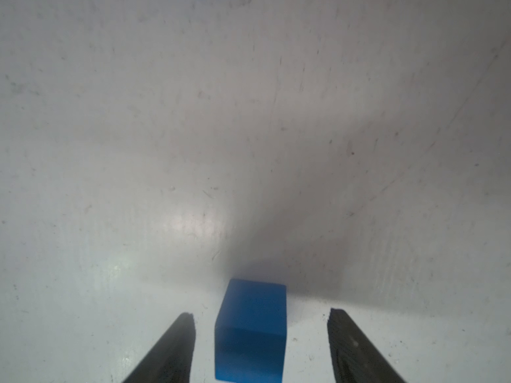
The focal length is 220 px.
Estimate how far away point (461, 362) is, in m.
0.115
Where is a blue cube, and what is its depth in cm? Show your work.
Position in the image: (250, 331)
Edges: (215, 329), (286, 334)
Span in pixels = sqrt((286 - 215)^2 + (334 - 329)^2) = 71 px
Real span ≈ 2.9 cm
Distance = focal length * real span / span in pixels = 220 * 2.9 / 71 = 9.0 cm
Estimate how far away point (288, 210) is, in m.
0.104
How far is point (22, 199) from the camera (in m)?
0.115
